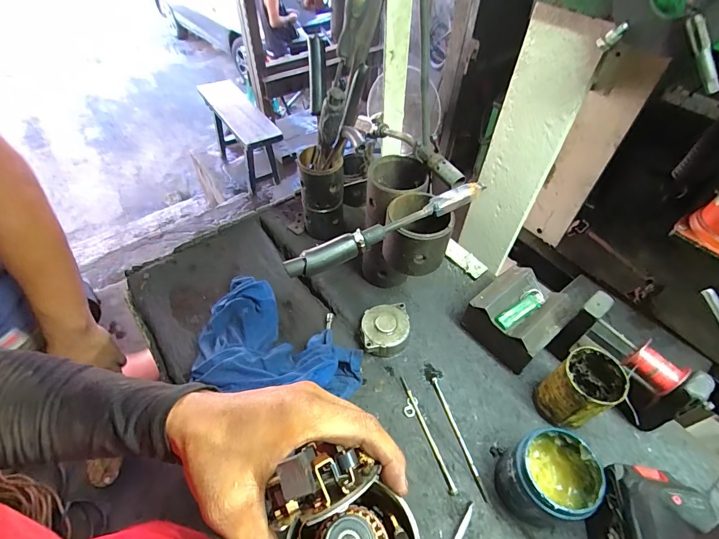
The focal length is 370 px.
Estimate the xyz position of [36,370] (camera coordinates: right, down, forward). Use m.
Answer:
(-0.243, 0.076, 0.279)

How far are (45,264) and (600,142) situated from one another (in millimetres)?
1084

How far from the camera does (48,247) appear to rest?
1.677ft

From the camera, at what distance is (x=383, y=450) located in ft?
0.768

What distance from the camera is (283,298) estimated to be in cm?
67.5

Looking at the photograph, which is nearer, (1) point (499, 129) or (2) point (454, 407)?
(2) point (454, 407)

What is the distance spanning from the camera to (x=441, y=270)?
2.349ft

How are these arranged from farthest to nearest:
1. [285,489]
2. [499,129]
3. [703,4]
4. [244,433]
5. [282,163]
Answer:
[282,163], [499,129], [703,4], [244,433], [285,489]

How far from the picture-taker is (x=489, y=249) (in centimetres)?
87.6

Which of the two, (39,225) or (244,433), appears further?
(39,225)

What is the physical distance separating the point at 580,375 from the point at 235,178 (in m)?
2.586

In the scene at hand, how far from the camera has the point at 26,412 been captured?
0.262 meters

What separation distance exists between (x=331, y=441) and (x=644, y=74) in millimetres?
897

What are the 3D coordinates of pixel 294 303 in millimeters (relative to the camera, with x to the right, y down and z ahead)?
(-117, 61, 670)

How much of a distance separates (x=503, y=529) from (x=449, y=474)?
0.278 feet

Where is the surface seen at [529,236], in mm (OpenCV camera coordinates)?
(518, -99, 1123)

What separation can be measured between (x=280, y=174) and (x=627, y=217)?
222.0cm

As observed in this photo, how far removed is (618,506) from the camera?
41.1 centimetres

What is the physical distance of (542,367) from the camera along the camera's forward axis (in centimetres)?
60.4

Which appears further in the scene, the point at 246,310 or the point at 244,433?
the point at 246,310

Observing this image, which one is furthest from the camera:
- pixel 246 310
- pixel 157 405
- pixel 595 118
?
pixel 595 118

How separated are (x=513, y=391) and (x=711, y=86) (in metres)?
0.451

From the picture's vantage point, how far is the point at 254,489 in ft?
0.723
